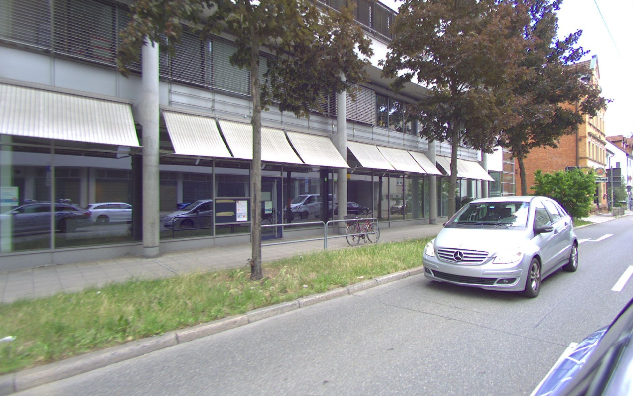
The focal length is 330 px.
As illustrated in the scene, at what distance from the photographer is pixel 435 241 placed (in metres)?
6.17

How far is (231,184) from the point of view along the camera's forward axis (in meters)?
15.8

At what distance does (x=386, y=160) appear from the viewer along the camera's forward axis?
1503cm

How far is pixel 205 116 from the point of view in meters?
10.2

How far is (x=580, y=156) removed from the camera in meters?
30.1

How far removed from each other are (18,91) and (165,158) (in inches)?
159

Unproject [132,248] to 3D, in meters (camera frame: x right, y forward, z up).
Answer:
(-4.96, 9.01, -1.45)

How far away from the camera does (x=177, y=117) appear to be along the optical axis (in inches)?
374

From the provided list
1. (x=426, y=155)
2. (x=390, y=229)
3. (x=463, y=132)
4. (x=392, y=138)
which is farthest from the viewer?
(x=426, y=155)

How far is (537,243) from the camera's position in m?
5.25

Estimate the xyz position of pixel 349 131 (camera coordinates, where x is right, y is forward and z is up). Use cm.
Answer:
(168, 1480, 271)

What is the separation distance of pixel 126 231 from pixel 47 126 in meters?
6.97

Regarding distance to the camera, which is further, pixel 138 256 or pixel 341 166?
pixel 341 166

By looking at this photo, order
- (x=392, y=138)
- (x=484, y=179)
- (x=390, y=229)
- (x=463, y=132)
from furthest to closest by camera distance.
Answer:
(x=484, y=179) → (x=392, y=138) → (x=390, y=229) → (x=463, y=132)

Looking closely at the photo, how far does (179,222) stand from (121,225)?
236 cm

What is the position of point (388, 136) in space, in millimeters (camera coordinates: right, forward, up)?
(3916, 16751, 2856)

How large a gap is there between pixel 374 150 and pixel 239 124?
674cm

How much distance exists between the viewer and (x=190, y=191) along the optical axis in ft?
58.5

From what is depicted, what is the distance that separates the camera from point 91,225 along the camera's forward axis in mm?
12276

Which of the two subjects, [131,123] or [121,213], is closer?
[131,123]

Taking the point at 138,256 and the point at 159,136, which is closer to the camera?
the point at 138,256

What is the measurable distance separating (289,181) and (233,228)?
3.51 metres

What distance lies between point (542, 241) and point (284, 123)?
9.24 metres
